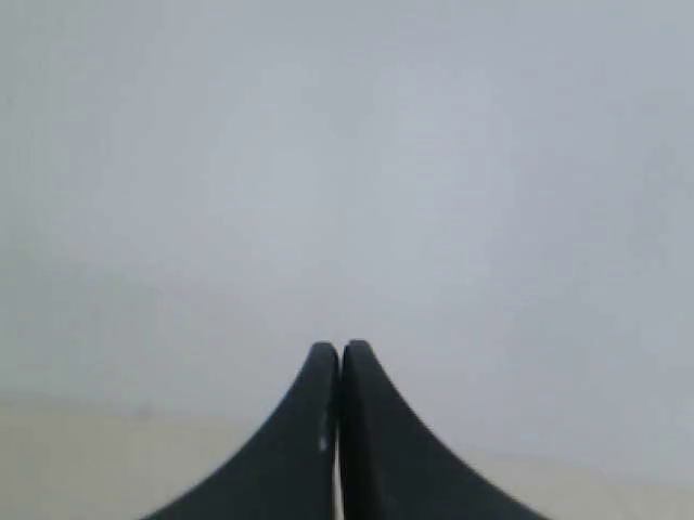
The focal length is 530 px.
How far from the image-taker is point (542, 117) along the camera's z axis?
25.19 inches

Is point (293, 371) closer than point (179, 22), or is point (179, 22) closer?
point (179, 22)

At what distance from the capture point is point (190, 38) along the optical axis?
2.040 feet

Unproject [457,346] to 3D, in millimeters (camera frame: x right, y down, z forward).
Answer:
(143, 140, 686)

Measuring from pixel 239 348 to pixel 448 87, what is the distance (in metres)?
0.41

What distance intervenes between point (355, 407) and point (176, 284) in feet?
2.02

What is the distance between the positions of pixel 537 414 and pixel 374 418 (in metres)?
0.69

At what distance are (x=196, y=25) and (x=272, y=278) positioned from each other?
311mm

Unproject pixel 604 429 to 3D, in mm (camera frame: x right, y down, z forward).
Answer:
(338, 251, 704)

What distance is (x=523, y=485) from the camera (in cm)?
67.4

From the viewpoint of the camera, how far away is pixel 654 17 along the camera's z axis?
24.48 inches

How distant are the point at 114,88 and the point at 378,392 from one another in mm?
637

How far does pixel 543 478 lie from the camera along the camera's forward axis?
0.70m

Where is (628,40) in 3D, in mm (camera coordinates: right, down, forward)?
(329, -229, 627)

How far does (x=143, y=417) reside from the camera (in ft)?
2.27

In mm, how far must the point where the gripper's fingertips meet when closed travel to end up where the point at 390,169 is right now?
544

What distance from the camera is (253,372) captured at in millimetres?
686

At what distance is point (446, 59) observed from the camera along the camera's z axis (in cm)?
62.6

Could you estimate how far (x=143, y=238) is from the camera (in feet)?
2.16

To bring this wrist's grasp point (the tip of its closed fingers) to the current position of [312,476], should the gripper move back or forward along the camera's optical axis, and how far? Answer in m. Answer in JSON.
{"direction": "back", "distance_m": 0.052}

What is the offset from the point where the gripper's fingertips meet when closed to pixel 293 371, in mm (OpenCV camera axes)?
(-66, 140, 566)

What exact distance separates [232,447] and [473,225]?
40.9cm

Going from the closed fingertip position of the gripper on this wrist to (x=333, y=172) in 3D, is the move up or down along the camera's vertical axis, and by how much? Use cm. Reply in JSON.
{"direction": "up", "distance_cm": 11.1}
